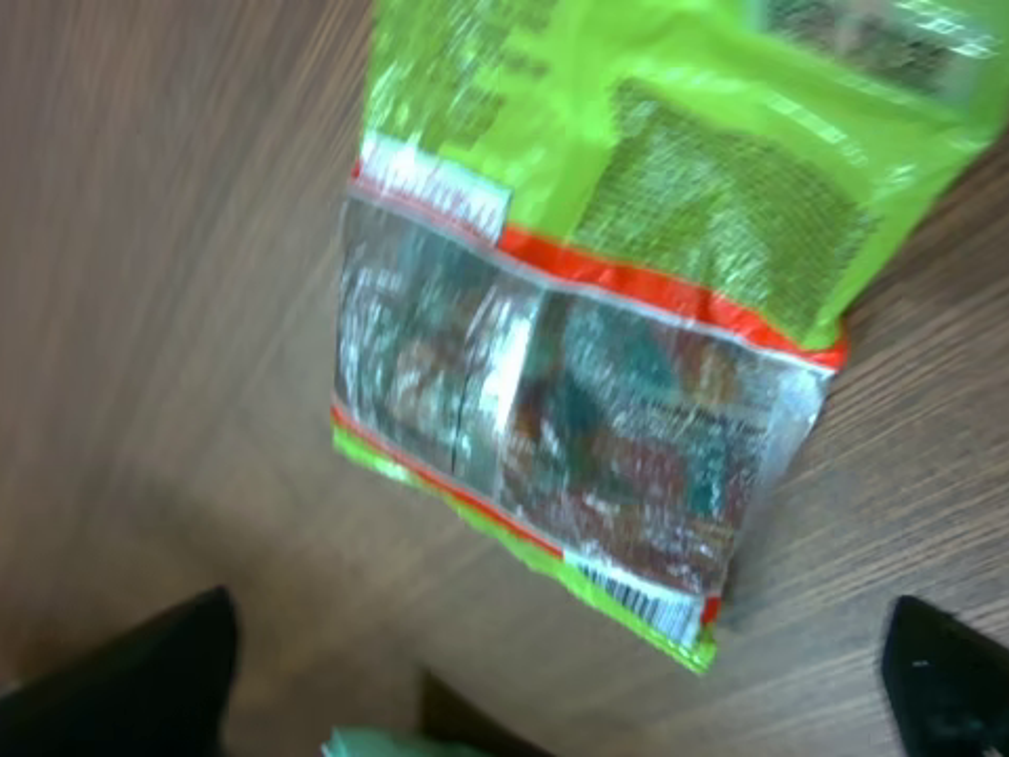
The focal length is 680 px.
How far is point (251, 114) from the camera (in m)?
0.228
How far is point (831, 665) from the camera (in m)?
0.186
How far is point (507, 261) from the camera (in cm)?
16.4
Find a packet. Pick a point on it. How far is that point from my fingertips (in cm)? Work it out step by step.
Where the fingertips would meet: pixel (557, 626), depth ≈ 9.5 cm
Packet: pixel (656, 169), depth ≈ 14.3 cm
Forward = object depth - fingertip depth = 14.3 - 9.5 = 4.8 cm
Right of the fingertips ≈ 2.1 cm
Down from the fingertips ≈ -7.8 cm
Total distance = sqrt(forward^2 + right^2 + down^2) = sqrt(4.8^2 + 2.1^2 + (-7.8)^2) = 9.4 cm
